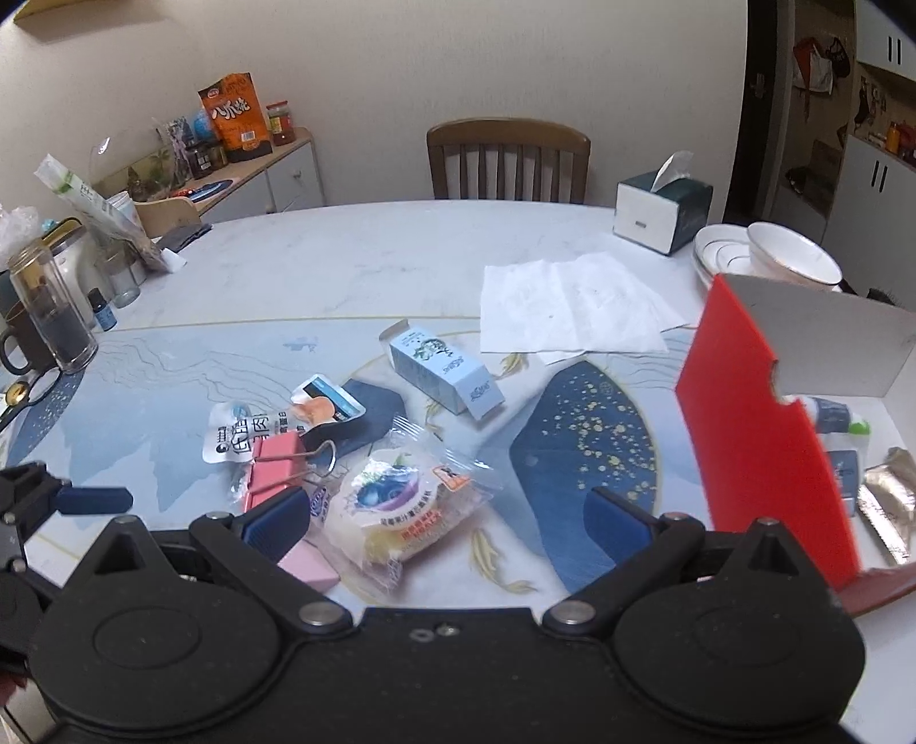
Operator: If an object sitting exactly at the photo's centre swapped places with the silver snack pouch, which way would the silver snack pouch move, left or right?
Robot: right
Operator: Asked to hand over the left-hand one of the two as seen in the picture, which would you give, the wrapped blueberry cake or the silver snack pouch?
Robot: the silver snack pouch
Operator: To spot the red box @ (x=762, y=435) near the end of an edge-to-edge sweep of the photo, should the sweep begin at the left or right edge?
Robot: left
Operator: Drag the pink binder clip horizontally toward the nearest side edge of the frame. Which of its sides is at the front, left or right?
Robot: left
